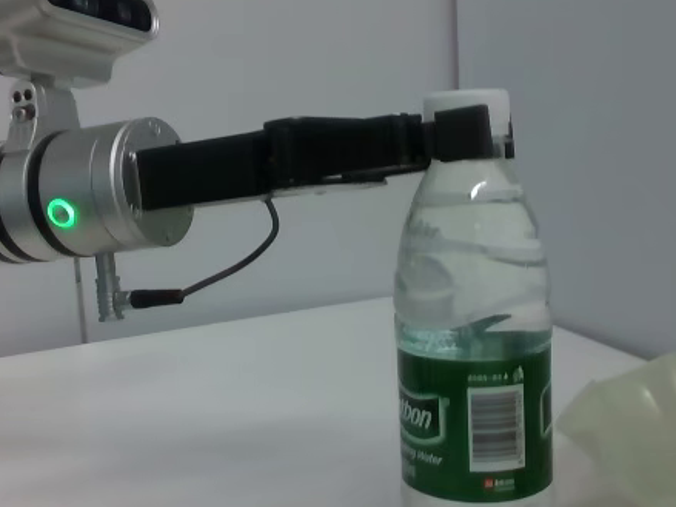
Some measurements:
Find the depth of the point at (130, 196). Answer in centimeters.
37.3 centimeters
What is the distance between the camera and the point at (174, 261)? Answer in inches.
32.2 inches
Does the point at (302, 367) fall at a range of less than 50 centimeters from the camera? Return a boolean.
false
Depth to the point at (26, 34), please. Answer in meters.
0.386 meters
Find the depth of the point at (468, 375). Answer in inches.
13.2 inches
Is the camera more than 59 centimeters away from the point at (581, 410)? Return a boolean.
false
